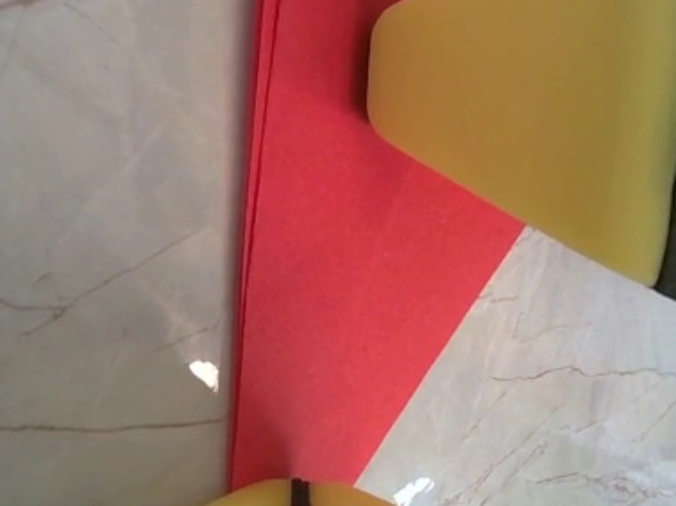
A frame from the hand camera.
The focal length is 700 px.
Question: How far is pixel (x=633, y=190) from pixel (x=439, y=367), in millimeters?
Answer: Approximately 56 mm.

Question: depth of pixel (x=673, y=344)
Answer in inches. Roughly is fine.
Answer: Estimated at 7 in.

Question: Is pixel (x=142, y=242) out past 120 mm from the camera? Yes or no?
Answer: No

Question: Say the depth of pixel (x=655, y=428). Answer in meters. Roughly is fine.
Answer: The depth is 0.18 m.

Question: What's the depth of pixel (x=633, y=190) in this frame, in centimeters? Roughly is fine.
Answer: 6 cm.

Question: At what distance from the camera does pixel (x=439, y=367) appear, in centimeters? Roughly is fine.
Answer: Pixel (x=439, y=367) sits about 11 cm away.

